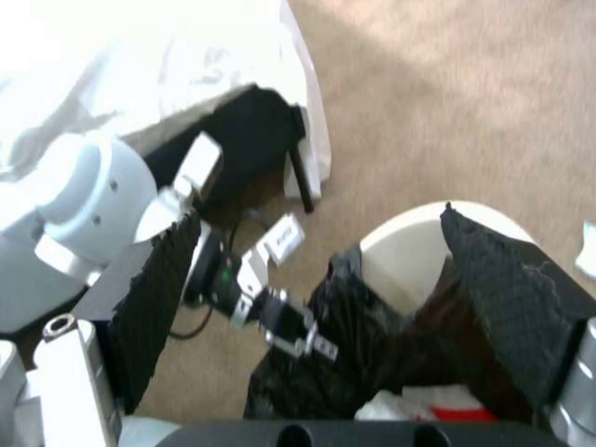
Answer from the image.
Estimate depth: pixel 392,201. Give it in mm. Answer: around 797 millimeters
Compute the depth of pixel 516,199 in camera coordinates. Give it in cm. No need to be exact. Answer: around 69 centimeters
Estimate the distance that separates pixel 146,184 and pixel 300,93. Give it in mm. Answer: around 377 millimeters
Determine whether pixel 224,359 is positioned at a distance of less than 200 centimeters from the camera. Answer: yes
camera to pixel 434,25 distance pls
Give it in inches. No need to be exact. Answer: around 47 inches
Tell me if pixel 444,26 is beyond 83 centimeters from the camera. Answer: yes
